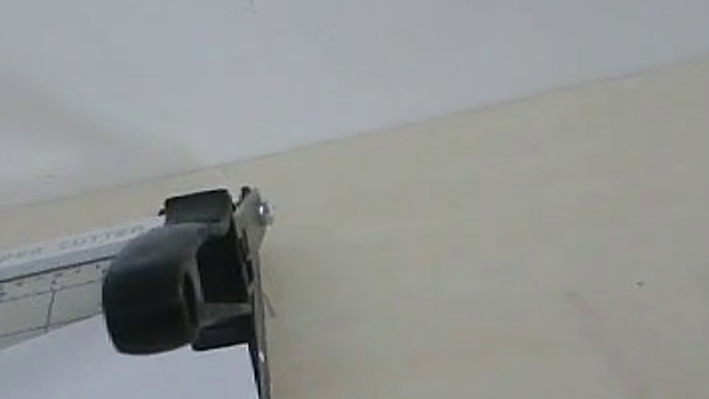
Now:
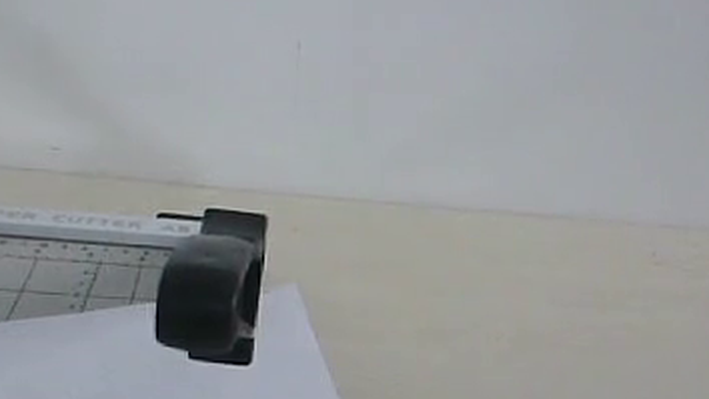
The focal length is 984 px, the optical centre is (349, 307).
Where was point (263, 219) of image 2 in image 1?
[225, 193]
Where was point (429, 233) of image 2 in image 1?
[433, 147]
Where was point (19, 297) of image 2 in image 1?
[45, 333]
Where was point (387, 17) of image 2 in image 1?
out of view
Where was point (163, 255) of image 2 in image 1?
hidden
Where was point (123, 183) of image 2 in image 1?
[124, 190]
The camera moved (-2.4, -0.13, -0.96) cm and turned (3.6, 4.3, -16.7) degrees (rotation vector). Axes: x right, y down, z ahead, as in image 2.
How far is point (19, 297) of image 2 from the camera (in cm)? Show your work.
Same point in image 1: (45, 333)
Lens distortion: small
Without the rotation = (45, 333) rotated by (-3.6, -4.3, 16.7) degrees = (-41, 294)
Shift in x = -41 − 19 = -60 px
Pixels from centre = -41 − 349 = -390 px
Depth = (focal length × move right − pixels from centre × move ahead) / shift = (984 × (-2.4) − (-390) × (-0.96)) / (-60) = (-2361.6 − 374.4) / (-60) = -2736 / (-60) = 45.6 cm
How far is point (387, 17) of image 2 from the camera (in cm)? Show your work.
Same point in image 1: out of view, so can't triangulate
Estimated depth ≈ 58.1 cm
